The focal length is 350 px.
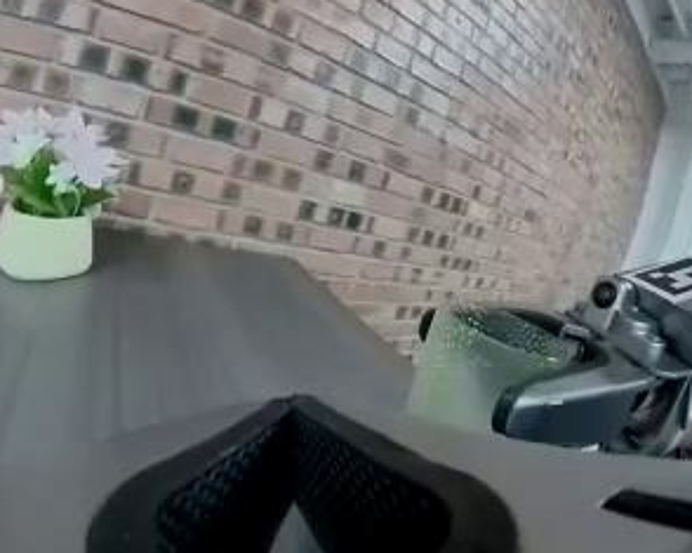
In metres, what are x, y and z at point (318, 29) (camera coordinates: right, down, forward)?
(-0.046, -0.513, 0.627)

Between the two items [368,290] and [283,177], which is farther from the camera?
[368,290]

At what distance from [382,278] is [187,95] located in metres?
0.705

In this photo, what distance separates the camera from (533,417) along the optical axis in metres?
0.143

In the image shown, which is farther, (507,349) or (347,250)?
(347,250)

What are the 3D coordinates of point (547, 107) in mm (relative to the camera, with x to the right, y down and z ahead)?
(791, -616, 1189)

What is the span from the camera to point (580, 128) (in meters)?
1.403

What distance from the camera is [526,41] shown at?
0.992 metres

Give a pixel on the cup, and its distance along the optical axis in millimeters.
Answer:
(471, 363), 168 millimeters

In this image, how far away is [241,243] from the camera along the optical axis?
2.442 feet

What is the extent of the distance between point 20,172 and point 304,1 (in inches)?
24.34

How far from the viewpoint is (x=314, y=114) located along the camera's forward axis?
0.708m

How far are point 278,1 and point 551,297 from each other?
6.324ft

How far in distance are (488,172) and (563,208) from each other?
2.312 feet

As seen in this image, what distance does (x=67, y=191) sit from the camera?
321 mm

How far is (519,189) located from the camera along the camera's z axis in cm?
126.4

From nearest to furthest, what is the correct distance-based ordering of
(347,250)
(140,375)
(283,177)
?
(140,375) → (283,177) → (347,250)

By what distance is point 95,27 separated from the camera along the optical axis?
41.3cm
